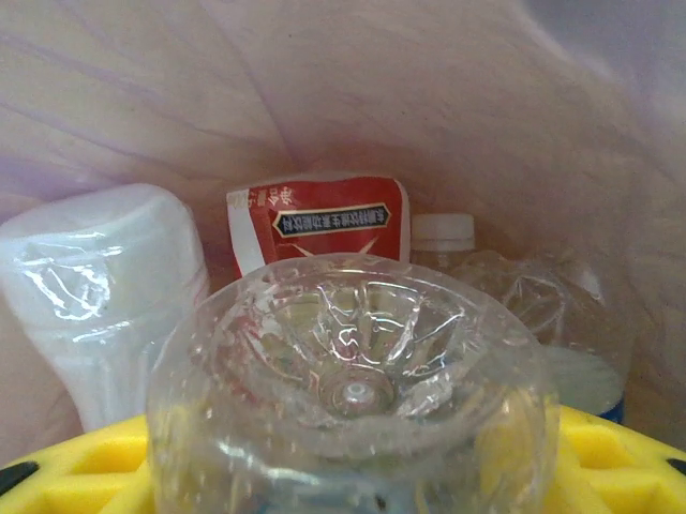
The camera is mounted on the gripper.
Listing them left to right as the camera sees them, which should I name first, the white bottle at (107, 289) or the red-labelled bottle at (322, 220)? the white bottle
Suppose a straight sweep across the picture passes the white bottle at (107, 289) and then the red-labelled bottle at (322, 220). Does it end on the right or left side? right
